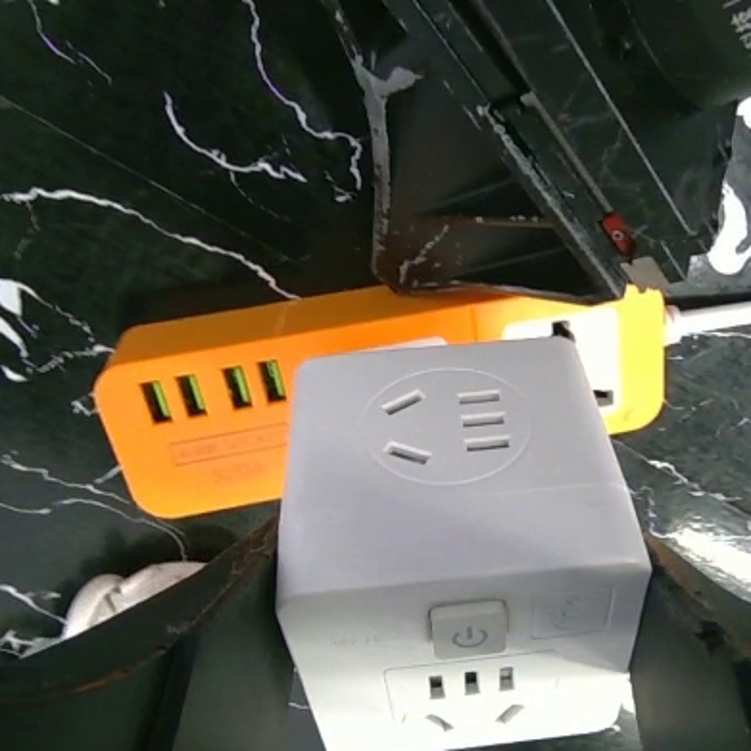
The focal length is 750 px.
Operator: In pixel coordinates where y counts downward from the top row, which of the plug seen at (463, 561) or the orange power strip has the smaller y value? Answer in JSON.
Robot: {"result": "the orange power strip"}
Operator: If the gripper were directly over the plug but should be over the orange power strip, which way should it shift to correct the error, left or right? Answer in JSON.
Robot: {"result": "left"}
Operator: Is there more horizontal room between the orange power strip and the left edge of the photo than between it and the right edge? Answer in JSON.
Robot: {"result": "no"}
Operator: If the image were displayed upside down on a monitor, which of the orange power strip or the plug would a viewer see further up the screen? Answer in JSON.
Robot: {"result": "the plug"}
